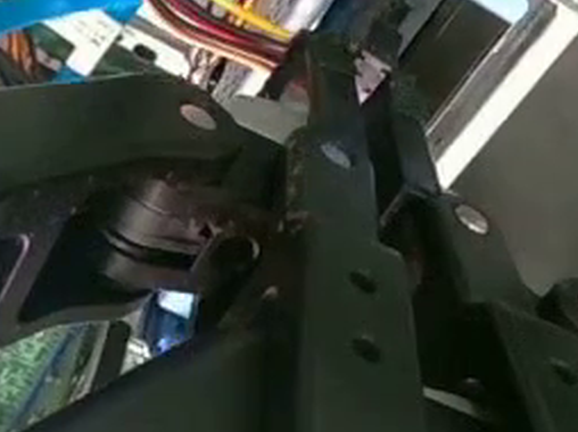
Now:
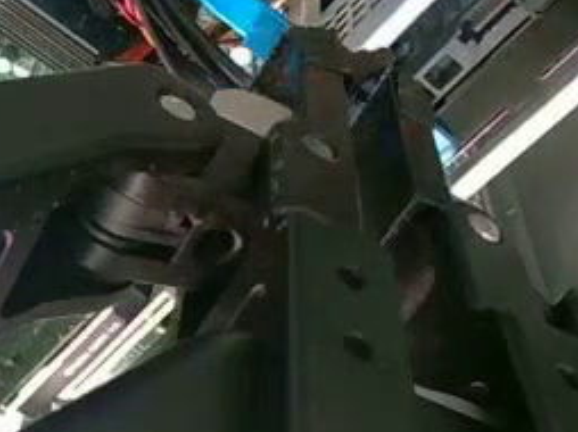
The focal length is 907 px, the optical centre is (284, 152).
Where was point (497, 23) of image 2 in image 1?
hidden
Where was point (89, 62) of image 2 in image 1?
hidden
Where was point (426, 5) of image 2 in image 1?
hidden
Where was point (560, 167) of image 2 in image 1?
[504, 234]
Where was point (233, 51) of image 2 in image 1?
hidden
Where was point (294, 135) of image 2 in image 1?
on the gripper
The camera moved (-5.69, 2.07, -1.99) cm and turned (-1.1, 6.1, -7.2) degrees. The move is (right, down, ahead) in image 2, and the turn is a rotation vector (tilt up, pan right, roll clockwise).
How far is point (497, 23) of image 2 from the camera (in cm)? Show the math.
In image 1: hidden, so can't triangulate
Estimated depth ≈ 19.4 cm
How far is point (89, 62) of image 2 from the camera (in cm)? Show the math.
In image 1: hidden, so can't triangulate
Estimated depth ≈ 33.2 cm
